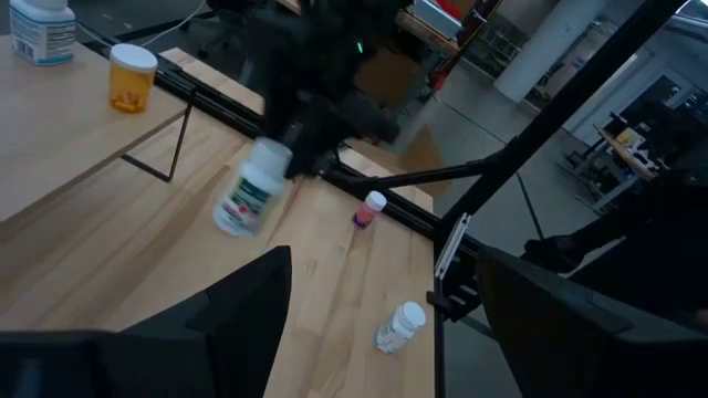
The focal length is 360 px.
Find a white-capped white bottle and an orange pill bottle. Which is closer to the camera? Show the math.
White-capped white bottle: at (396, 331), depth ≈ 52.5 cm
Orange pill bottle: at (134, 61), depth ≈ 39.2 cm
Comparison: 39.2 < 52.5
Closer to the camera: orange pill bottle
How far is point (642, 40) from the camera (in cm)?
54.7
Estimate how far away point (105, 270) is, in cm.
43.6
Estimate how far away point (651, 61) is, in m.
5.286
